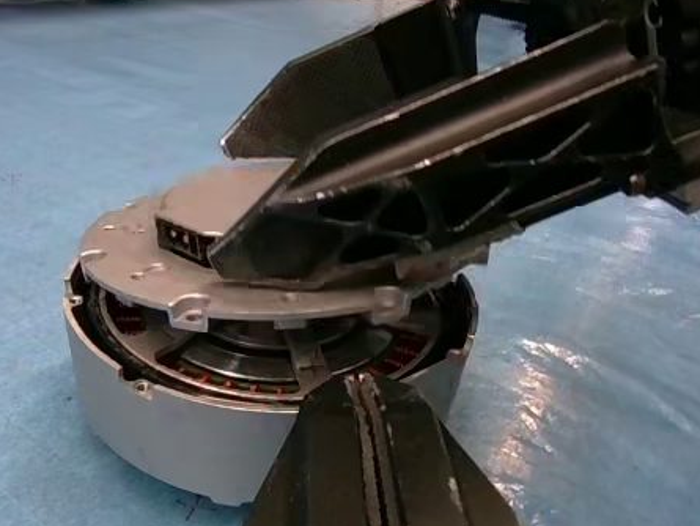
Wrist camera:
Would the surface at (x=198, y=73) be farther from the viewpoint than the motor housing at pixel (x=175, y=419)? Yep
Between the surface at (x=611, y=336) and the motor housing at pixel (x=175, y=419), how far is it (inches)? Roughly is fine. 6 inches
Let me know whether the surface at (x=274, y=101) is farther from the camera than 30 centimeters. Nope
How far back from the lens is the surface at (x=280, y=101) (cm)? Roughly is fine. 15 centimeters
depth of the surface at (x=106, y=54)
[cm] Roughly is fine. 46 centimeters
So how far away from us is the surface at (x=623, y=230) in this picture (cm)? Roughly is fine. 30 centimeters
